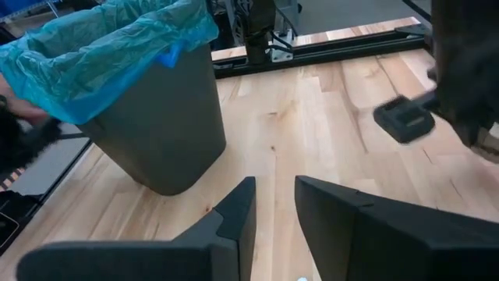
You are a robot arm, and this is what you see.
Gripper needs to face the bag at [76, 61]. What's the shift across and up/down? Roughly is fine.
Left 6 inches; up 2 inches
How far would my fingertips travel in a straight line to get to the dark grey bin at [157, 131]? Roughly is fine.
Approximately 9 inches
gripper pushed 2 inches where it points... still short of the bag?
Yes
